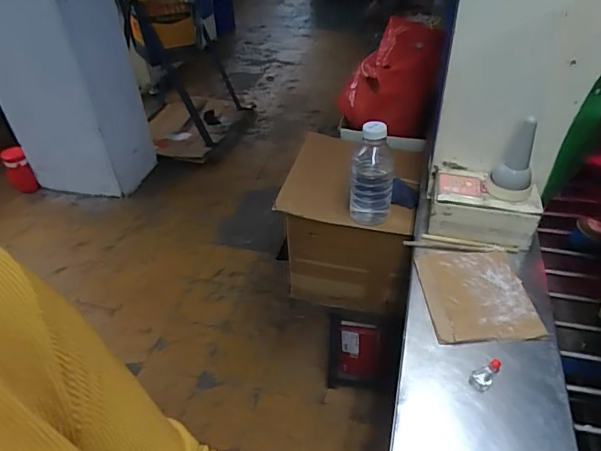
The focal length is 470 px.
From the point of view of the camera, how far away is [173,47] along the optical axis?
2.489m

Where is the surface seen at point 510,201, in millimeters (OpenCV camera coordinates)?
(390, -44, 832)

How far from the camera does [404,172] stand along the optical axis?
134.1 centimetres

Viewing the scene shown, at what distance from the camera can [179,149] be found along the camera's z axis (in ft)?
8.966

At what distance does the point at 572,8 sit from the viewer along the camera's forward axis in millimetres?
681

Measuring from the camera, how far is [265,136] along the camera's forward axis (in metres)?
2.780

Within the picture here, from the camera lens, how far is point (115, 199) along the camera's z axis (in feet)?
8.274

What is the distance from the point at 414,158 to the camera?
132.8 centimetres

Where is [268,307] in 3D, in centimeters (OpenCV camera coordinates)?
(-11.9, 31.8, 183.3)

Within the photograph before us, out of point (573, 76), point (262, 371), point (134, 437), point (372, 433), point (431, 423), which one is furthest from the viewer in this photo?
point (262, 371)

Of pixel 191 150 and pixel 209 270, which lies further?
pixel 191 150

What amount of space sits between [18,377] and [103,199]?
8.307ft

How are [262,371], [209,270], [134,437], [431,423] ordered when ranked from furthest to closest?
1. [209,270]
2. [262,371]
3. [431,423]
4. [134,437]

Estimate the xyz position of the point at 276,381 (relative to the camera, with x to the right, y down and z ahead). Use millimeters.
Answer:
(-75, 523, 1581)

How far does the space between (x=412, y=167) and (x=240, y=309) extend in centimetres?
90.0

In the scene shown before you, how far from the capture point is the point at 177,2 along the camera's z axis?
2.344 metres

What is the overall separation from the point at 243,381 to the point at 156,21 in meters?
1.833

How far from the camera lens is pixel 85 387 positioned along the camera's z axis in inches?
8.98

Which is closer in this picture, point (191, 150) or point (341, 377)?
point (341, 377)

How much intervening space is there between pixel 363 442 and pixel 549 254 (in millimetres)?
876

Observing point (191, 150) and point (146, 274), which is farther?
point (191, 150)

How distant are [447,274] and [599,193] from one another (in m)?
0.502

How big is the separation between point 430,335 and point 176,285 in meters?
1.507
